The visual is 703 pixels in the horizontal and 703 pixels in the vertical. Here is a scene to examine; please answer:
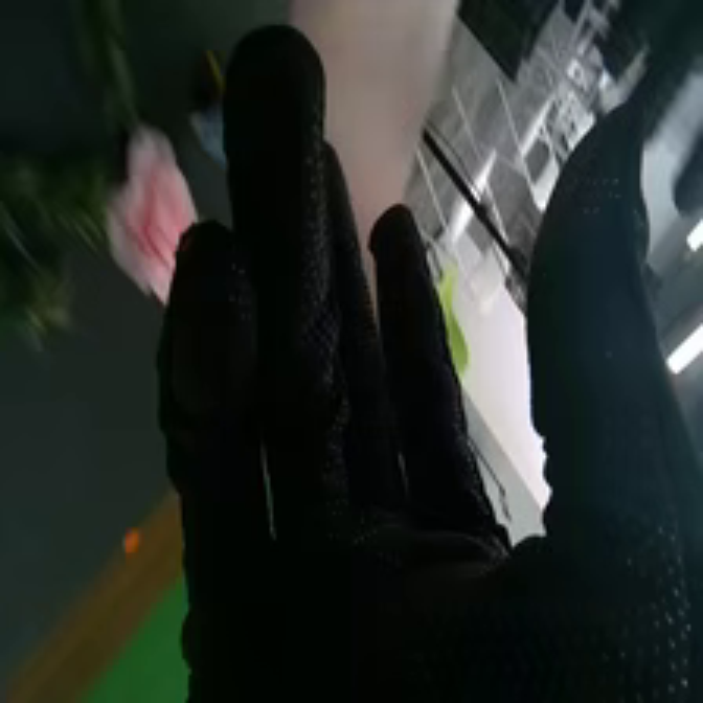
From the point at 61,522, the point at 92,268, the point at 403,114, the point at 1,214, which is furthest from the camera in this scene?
the point at 403,114

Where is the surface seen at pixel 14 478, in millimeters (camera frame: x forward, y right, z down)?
(203, -197, 42)

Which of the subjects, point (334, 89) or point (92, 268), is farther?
point (334, 89)

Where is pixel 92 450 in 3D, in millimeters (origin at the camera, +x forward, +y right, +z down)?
(239, -179, 39)

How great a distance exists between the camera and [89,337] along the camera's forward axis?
0.205 metres

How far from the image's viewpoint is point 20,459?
20.2cm

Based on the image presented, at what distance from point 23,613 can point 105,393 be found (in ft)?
0.379

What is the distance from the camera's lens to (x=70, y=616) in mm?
290

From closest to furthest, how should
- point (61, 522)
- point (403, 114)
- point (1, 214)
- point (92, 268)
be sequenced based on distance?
point (1, 214) < point (92, 268) < point (61, 522) < point (403, 114)

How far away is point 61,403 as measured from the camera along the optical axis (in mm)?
208

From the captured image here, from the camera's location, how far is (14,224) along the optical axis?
0.152 m

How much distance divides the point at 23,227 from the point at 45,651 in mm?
232

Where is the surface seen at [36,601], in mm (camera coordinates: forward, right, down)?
(254, -230, 102)

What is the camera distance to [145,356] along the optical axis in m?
0.243

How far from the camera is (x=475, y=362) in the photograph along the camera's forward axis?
116.96 inches

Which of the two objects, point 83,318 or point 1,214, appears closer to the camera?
point 1,214

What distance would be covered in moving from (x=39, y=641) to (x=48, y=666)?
0.033 meters

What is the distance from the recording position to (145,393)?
0.256m

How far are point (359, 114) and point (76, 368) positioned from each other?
24.4 cm

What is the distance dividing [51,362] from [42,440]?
1.35 inches

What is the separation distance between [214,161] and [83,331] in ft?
0.311

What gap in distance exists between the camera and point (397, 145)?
0.402 m

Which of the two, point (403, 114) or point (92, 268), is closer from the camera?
point (92, 268)
